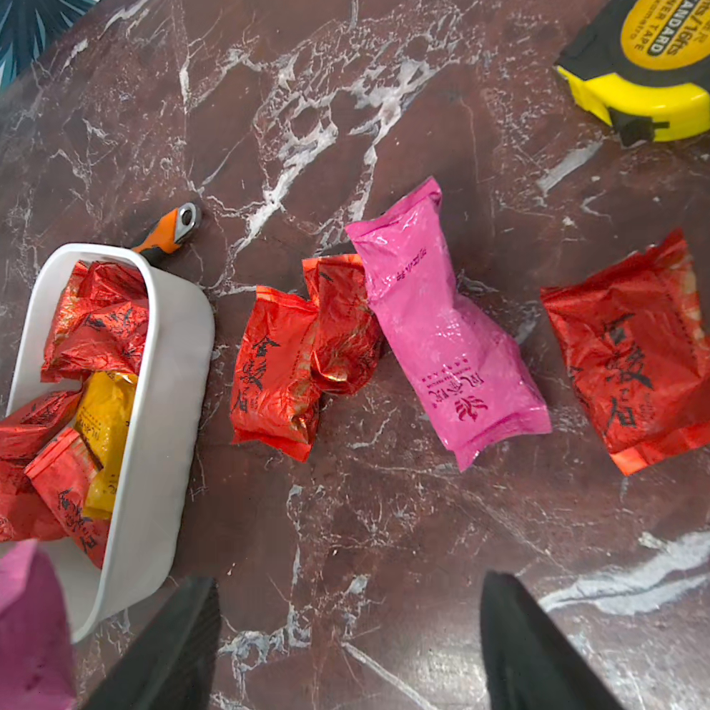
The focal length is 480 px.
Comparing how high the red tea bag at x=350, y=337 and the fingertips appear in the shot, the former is higher.
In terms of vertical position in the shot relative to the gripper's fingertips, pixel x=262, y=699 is further down.
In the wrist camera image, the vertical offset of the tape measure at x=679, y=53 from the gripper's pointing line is 3.6 in up.
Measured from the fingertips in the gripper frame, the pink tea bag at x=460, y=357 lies 2.0 in to the right, 0.9 in down and 5.0 in forward.
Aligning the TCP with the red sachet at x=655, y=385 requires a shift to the right.
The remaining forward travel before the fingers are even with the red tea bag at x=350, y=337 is 6.5 in.
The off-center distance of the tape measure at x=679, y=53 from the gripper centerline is 5.1 in to the right.
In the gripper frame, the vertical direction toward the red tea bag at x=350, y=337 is down.
